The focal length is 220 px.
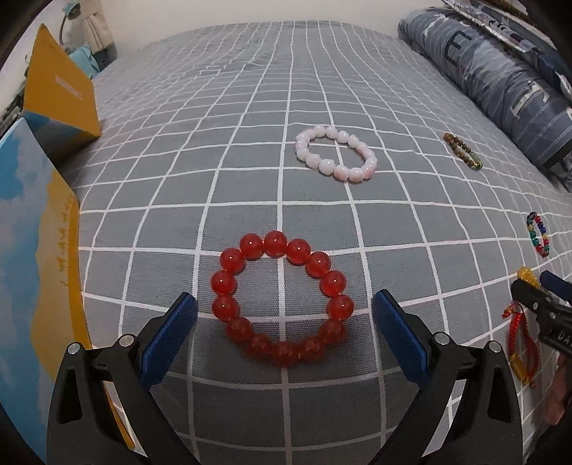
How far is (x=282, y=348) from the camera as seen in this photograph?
0.311 feet

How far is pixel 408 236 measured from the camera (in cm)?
13.2

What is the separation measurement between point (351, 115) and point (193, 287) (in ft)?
0.802

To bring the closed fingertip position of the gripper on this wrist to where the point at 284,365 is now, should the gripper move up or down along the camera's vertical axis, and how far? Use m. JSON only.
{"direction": "down", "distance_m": 0.028}

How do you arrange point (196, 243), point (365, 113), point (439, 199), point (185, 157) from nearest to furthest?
point (196, 243) → point (439, 199) → point (185, 157) → point (365, 113)

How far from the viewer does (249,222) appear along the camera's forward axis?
0.136 metres

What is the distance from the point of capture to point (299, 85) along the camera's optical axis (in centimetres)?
28.7

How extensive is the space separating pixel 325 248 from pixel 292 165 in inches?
2.97

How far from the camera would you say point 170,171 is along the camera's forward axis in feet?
0.547

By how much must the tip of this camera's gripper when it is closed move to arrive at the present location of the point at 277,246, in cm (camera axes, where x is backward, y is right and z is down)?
(0.8, -0.4, -2.8)

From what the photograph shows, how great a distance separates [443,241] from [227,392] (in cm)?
16.8

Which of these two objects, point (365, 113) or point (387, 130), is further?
point (365, 113)

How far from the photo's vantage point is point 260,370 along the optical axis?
0.093 m

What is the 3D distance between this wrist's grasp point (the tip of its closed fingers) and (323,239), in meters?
0.040

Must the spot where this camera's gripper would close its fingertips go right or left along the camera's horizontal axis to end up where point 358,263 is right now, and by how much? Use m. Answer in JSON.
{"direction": "right", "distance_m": 0.043}

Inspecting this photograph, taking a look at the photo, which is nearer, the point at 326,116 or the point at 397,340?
the point at 397,340

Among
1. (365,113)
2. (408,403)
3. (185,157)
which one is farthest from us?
(365,113)

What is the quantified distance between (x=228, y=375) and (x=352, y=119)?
10.31 inches

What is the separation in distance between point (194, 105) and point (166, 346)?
296 millimetres

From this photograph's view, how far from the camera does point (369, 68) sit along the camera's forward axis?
39.4 centimetres

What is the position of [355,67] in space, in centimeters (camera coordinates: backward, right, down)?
(-38.8, 16.8, -39.6)

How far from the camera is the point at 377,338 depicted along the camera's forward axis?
10.0 centimetres

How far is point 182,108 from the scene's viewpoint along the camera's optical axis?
0.246 m

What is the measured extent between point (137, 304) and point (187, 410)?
68 mm

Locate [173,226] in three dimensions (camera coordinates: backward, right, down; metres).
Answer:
(-0.135, -0.075, -0.006)

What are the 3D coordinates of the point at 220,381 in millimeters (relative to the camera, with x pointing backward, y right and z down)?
(-89, -32, 73)

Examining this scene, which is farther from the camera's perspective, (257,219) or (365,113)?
(365,113)
